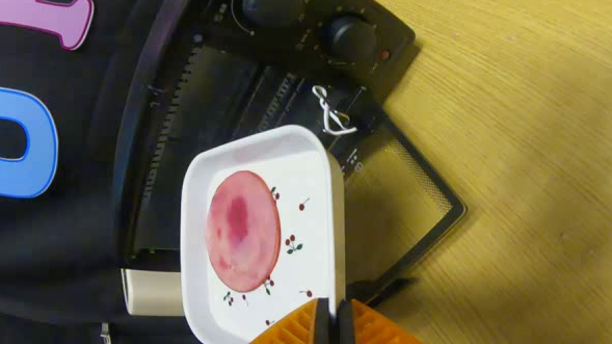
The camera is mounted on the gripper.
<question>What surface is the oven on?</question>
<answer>It is on a light, wood-grained tabletop.</answer>
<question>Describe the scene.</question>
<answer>A white tray with a cherry pattern holds a round pink item in front of a black toaster oven with its door open. Orange and black gripper fingers are at the bottom edge, and a wood-grained table fills the right side. Black material with large pink and blue shapes is on the left.</answer>
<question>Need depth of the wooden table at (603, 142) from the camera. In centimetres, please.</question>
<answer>14.6 cm</answer>
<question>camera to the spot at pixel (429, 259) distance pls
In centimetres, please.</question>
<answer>24.4 cm</answer>
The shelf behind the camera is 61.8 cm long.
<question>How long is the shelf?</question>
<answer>61.8 cm</answer>
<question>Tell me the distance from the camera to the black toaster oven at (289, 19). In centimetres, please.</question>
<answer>19.0 cm</answer>
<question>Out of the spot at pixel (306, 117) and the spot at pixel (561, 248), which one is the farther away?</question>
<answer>The spot at pixel (306, 117)</answer>
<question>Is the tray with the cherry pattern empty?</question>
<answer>No, something is on it.</answer>
